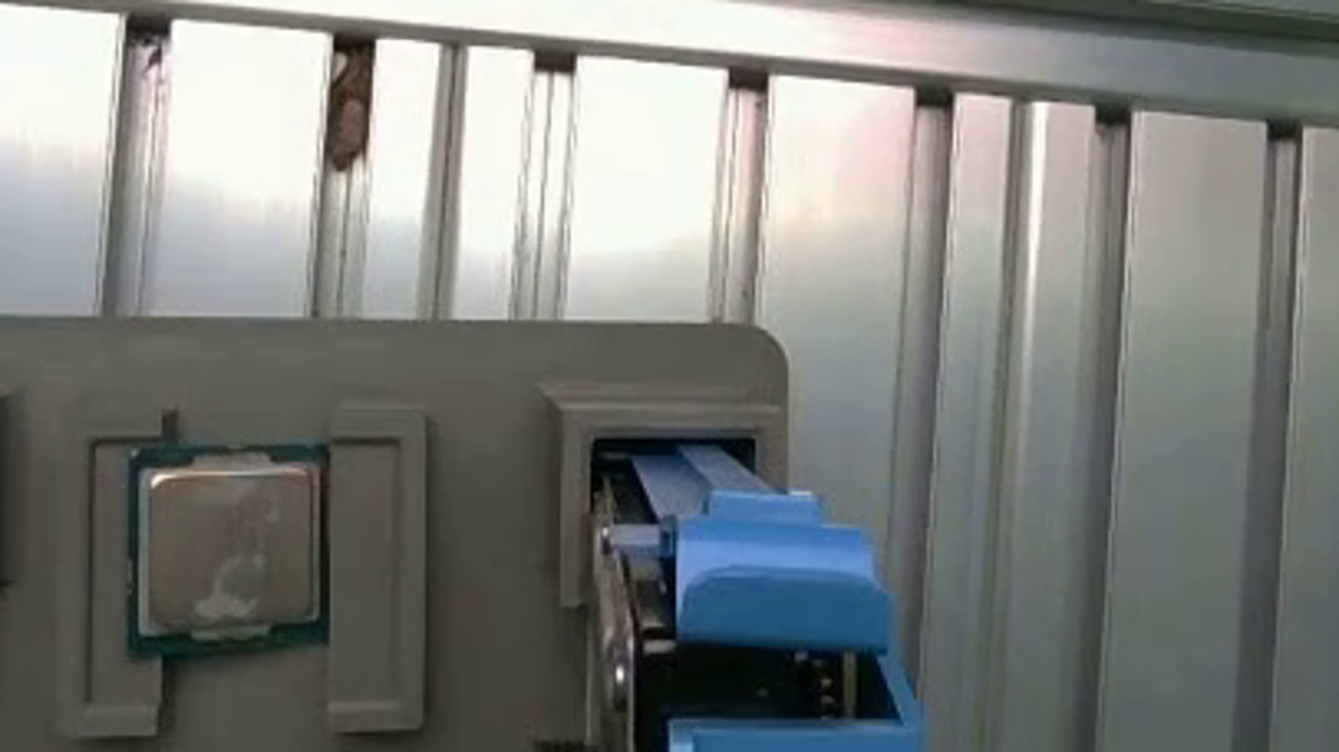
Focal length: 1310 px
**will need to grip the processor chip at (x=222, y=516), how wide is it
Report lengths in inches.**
Something like 1.3 in.

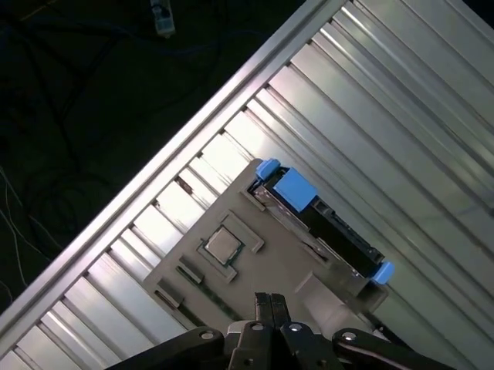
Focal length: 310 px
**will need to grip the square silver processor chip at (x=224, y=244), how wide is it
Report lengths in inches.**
Something like 1.3 in.

